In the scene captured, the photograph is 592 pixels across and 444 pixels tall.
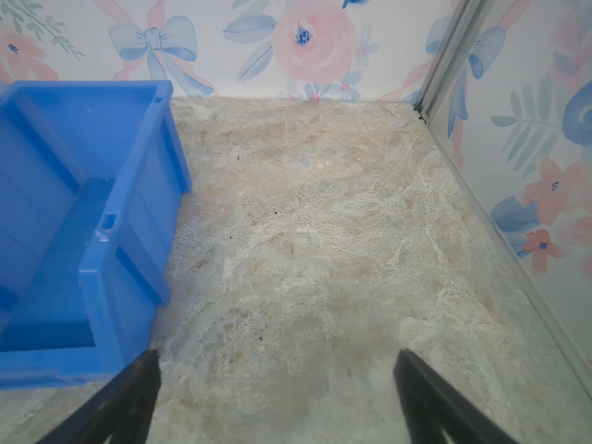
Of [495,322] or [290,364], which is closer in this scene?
[290,364]

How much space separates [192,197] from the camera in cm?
30.6

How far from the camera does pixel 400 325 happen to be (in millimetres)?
231

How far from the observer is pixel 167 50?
16.59 inches

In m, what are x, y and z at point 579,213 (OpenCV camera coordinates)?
(0.293, -0.009, 0.270)

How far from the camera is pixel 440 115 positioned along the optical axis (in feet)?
1.54

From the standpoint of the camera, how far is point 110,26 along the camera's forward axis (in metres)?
0.39

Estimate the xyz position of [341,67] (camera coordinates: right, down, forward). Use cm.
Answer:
(8.2, -26.8, 46.0)

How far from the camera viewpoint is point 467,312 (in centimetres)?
24.2

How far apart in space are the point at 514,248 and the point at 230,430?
1.259 ft

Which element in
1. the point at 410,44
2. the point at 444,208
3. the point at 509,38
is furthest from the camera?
the point at 410,44

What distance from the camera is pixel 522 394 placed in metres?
0.21

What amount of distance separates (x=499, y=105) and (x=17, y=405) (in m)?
0.59

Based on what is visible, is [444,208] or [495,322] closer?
[495,322]

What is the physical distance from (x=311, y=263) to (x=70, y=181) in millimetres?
296

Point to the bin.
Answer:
(140, 184)

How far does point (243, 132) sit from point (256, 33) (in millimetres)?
168

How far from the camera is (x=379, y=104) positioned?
0.46m
